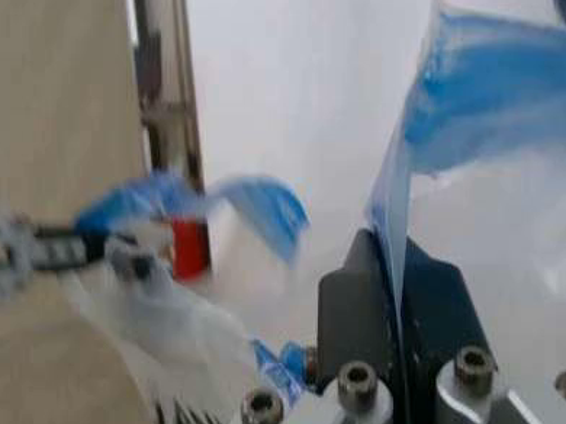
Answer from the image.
true distance pixel column 109, row 13 to pixel column 335, row 25:
64.9 inches
farther from camera (pixel column 382, row 74 vs pixel column 328, row 222):
pixel column 328, row 222
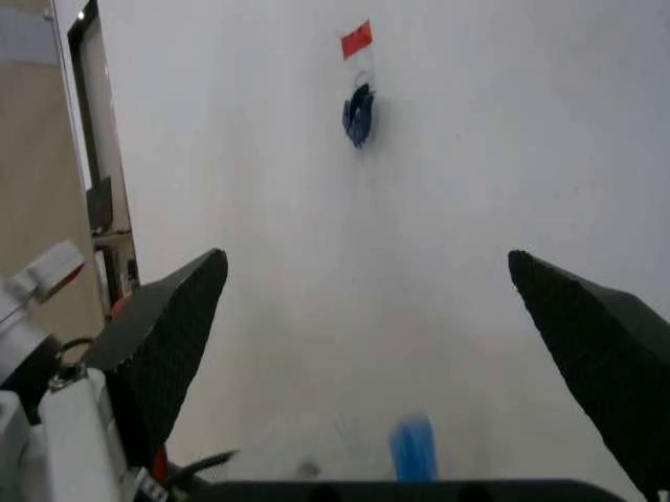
true distance pixel column 545, row 86 to pixel column 462, row 42:
4.2 inches
farther from camera (pixel column 313, row 80 vs pixel column 545, row 86):
pixel column 313, row 80
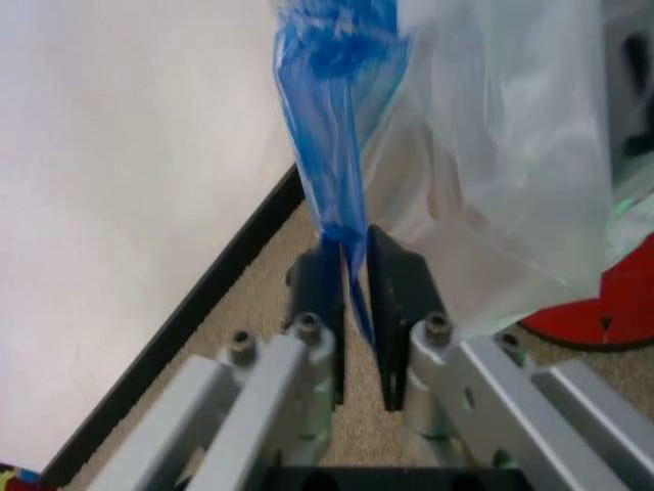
true distance pixel column 575, row 329 to pixel column 112, row 248:
22.5 inches
farther from camera (pixel column 112, row 248 vs pixel column 239, row 284):
pixel column 239, row 284
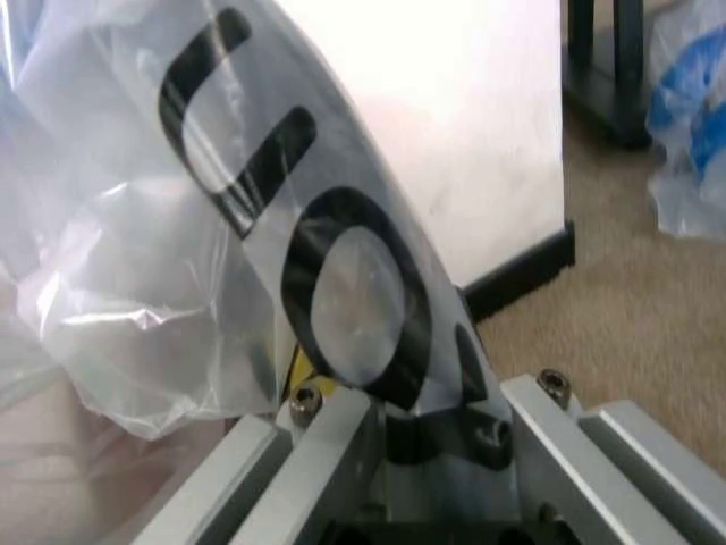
true distance pixel column 640, row 284 to pixel column 549, row 271:
4.2 inches
farther from camera (pixel column 549, row 271 vs pixel column 340, row 49):
pixel column 549, row 271
